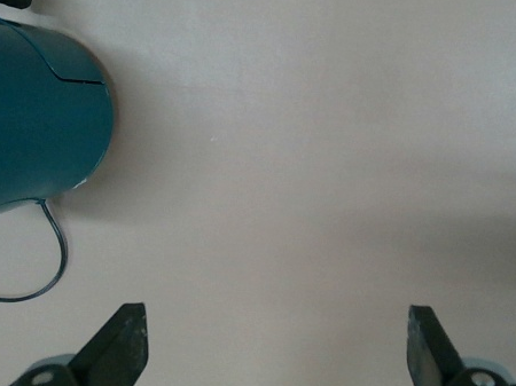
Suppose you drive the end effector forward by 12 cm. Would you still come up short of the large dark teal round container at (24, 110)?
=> Yes.
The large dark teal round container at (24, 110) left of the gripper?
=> Yes.
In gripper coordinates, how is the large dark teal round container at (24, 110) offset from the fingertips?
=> Left by 25.9 cm, up by 9.3 cm, forward by 26.7 cm.
